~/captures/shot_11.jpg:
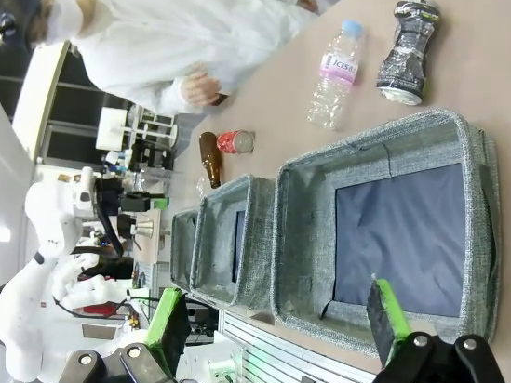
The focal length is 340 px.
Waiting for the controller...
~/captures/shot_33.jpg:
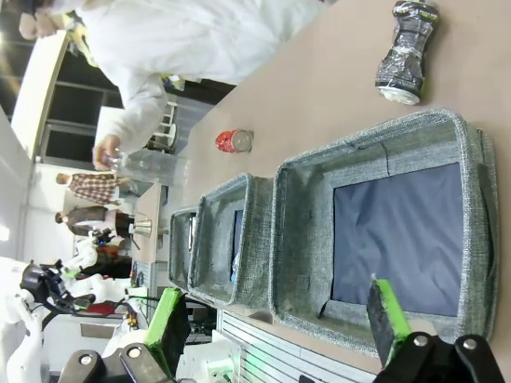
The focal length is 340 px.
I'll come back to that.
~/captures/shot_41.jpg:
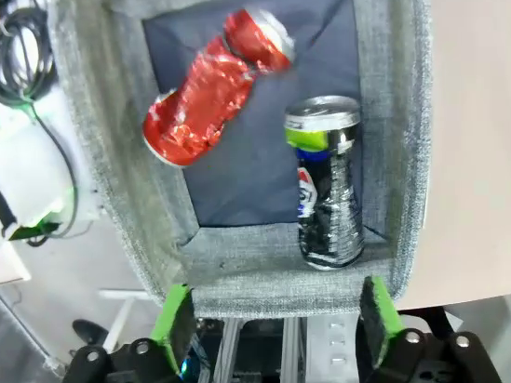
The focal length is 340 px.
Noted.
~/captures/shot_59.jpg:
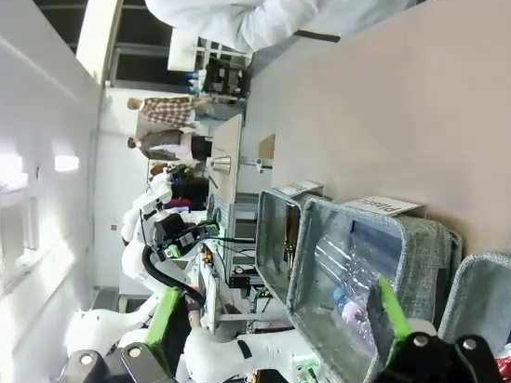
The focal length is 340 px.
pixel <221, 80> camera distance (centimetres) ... 472
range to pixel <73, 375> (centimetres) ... 8
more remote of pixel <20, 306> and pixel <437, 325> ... pixel <20, 306>
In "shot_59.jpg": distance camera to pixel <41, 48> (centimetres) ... 259
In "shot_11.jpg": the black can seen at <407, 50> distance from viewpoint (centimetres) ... 34
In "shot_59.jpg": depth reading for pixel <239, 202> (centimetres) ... 257
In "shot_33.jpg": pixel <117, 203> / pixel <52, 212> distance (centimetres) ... 136
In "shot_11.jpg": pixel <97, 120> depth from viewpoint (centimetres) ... 532
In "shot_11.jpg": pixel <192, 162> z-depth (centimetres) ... 120
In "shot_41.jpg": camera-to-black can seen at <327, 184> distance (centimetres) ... 25
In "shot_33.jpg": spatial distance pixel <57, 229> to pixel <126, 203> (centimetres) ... 147
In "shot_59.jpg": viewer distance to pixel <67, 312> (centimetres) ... 386
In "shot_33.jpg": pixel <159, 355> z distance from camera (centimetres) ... 10
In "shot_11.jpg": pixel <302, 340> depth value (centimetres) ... 51
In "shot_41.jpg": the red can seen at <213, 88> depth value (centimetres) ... 23
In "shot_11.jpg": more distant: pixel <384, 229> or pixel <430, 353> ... pixel <384, 229>
